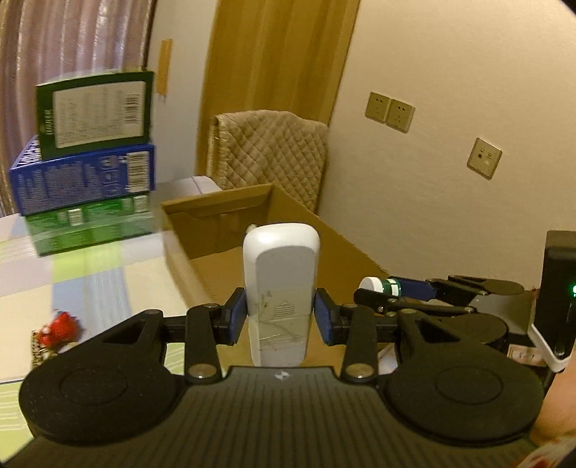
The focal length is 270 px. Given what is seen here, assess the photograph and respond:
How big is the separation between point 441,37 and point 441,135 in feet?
1.028

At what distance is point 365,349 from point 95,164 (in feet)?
1.512

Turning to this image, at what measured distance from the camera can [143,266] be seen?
43.2 cm

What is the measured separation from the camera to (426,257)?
30.36 inches

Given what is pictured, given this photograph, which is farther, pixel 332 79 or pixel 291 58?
pixel 332 79

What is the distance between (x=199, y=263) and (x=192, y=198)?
0.416 ft

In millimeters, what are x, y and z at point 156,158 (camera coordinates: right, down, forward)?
(-569, -319, 1098)

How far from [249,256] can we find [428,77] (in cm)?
80.9

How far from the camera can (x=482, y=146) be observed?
55.4 cm

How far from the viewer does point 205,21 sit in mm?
535

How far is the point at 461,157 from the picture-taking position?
2.013 feet

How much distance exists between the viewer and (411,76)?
0.656 meters

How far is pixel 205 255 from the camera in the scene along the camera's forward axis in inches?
18.97

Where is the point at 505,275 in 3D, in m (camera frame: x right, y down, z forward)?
(0.645, 0.134, 0.565)

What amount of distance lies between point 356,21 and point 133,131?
2.771 feet

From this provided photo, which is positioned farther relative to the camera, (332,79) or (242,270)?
(332,79)

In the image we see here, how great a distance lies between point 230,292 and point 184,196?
12.79 inches

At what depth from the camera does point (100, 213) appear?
0.408 meters

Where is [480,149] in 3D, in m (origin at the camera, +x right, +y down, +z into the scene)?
(0.540, -0.216, 0.561)

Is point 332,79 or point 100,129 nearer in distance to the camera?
point 100,129

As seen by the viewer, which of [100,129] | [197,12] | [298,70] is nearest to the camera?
[100,129]

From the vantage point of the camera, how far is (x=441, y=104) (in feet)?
2.015

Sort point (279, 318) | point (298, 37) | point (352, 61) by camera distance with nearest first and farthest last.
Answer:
point (279, 318)
point (298, 37)
point (352, 61)
